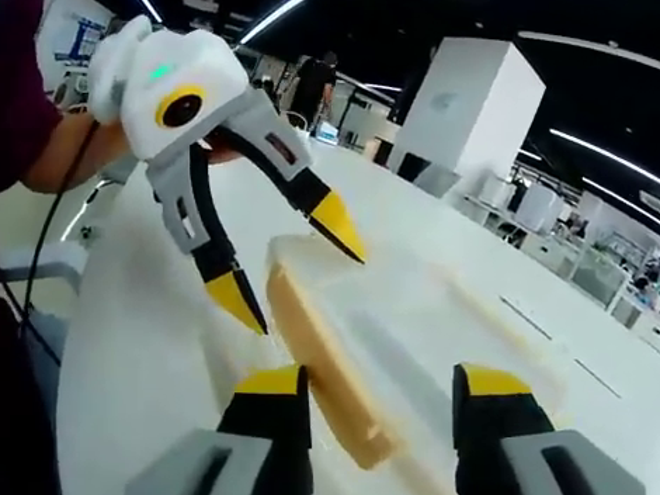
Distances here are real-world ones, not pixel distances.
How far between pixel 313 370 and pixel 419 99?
13.509ft

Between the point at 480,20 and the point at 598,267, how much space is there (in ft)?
9.950

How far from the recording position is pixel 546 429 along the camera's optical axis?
52 millimetres

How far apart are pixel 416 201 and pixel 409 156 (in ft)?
7.925

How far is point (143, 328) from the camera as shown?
17.8 cm

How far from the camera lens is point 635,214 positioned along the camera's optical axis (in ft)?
11.757

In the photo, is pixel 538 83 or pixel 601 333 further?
pixel 538 83

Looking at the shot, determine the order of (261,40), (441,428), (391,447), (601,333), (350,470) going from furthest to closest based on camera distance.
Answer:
1. (261,40)
2. (601,333)
3. (441,428)
4. (350,470)
5. (391,447)

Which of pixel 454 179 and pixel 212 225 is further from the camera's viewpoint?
pixel 454 179

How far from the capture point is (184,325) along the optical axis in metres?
0.200

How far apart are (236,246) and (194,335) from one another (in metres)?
0.148

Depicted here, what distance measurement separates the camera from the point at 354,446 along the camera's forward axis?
0.093m

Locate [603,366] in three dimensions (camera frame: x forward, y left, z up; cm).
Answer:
(31.9, -45.9, -21.9)

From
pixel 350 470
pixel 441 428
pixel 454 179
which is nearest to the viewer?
pixel 350 470

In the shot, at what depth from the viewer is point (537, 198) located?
7.091 feet

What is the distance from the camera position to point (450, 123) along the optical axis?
9.892 ft

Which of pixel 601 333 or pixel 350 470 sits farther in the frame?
pixel 601 333

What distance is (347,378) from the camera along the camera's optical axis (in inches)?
4.20

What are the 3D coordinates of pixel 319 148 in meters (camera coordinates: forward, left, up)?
(1.393, 0.062, 0.479)

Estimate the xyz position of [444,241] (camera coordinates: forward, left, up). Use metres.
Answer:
(0.666, -0.270, 0.014)

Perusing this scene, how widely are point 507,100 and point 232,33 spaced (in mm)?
5954

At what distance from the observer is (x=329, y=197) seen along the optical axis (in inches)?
7.31

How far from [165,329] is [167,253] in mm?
104
